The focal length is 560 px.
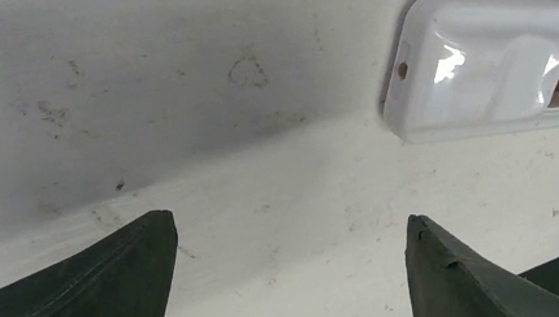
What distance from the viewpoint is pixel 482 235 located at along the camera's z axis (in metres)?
0.259

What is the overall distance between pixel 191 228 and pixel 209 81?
0.167 feet

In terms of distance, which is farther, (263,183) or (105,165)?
(263,183)

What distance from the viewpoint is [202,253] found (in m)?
0.190

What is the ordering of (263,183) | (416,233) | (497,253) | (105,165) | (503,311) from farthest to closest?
(497,253) → (263,183) → (105,165) → (416,233) → (503,311)

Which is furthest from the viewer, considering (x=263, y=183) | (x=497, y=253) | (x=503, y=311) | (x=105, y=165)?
(x=497, y=253)

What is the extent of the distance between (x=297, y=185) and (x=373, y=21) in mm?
60

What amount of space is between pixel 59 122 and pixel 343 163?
0.094 m

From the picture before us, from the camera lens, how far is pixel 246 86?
0.164m

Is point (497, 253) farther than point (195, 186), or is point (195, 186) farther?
point (497, 253)

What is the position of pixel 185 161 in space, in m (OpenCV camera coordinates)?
(-0.028, 0.001, 0.169)

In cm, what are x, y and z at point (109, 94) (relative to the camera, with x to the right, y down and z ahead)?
(-4.4, -1.7, 14.8)

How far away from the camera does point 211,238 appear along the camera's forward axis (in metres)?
0.189

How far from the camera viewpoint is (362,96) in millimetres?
185

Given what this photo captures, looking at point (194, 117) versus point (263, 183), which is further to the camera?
point (263, 183)

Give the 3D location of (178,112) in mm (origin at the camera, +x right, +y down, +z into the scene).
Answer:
(-28, -13, 159)

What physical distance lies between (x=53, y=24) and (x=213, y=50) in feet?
0.133

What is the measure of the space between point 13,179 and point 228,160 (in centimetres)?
5.9

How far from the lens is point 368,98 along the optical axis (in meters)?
0.186

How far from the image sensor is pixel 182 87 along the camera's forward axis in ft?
0.512

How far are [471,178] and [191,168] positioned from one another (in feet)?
0.406

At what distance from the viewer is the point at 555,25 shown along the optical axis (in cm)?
17.9

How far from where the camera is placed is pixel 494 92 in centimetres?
17.8
